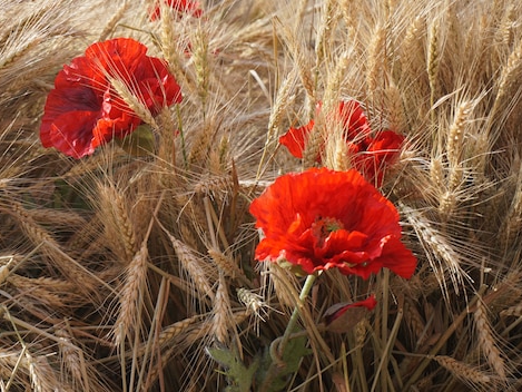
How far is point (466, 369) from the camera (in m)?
1.266
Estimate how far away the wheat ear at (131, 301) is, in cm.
126.9
